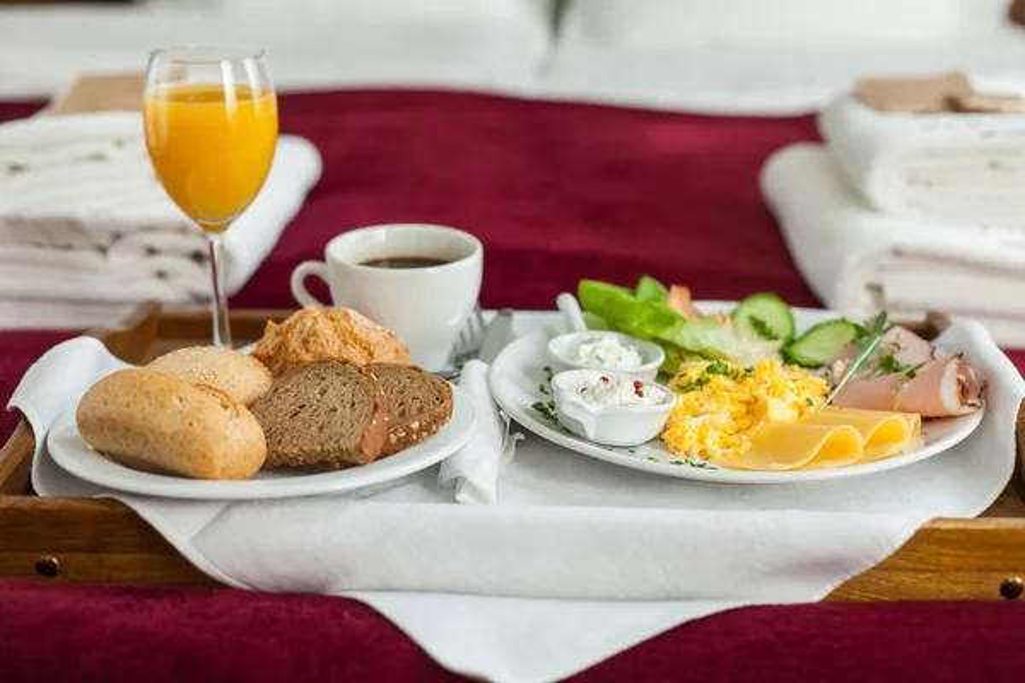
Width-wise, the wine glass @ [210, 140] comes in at 7.8cm.
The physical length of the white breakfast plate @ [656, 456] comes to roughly 26.1cm.
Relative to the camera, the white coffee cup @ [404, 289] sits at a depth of 101.5cm.
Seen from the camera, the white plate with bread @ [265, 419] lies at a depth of 88.5cm.
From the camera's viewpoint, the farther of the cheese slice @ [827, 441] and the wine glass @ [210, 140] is the wine glass.
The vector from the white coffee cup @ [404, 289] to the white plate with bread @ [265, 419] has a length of 16.0cm.
